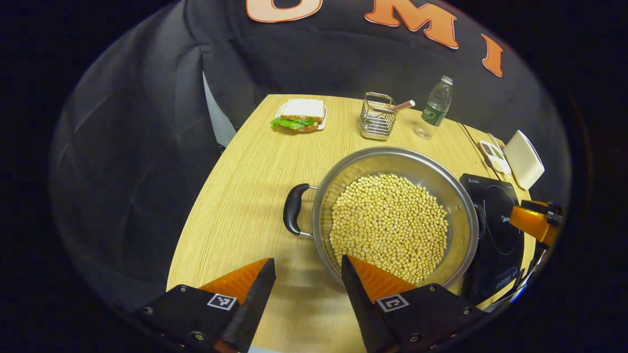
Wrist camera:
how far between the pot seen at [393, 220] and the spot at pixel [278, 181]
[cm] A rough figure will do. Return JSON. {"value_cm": 21}
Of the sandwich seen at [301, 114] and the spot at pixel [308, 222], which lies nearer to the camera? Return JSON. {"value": "spot at pixel [308, 222]"}
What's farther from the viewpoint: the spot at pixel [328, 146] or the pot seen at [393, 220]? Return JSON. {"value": "spot at pixel [328, 146]"}
